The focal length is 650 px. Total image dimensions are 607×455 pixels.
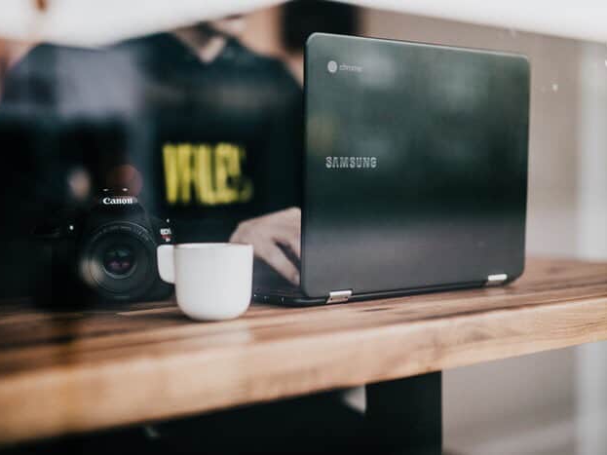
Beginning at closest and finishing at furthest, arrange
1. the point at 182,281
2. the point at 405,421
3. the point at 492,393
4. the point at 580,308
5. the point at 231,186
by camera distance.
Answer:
the point at 182,281 < the point at 580,308 < the point at 405,421 < the point at 492,393 < the point at 231,186

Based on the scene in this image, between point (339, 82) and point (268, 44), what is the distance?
4.08 feet

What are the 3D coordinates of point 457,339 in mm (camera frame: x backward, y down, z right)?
(-580, 100, 138)

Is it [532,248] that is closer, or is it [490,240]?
[490,240]

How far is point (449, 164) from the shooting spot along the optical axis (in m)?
0.72

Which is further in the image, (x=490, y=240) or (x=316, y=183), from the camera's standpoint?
(x=490, y=240)

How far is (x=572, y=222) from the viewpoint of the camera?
5.24ft

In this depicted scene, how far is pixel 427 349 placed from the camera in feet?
1.84

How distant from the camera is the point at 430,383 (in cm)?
78

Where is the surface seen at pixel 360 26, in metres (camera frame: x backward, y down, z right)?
(-1.58, -0.49, 0.14)

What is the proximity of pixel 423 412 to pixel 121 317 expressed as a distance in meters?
0.39

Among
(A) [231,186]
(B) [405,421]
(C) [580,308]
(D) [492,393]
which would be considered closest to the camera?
(C) [580,308]

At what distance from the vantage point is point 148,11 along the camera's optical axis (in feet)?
5.34

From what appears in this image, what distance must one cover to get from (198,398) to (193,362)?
2 centimetres

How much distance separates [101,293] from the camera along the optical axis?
2.20 feet

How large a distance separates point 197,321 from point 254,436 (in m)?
0.39

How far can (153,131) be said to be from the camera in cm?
167

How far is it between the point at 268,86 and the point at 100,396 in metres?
1.52

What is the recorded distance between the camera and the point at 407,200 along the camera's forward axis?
0.69 m

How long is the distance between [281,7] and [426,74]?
1204 mm

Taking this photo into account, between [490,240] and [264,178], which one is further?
[264,178]

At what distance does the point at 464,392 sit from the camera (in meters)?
1.42

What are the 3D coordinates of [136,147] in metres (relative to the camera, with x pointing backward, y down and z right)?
(-1.64, -0.20, -0.42)
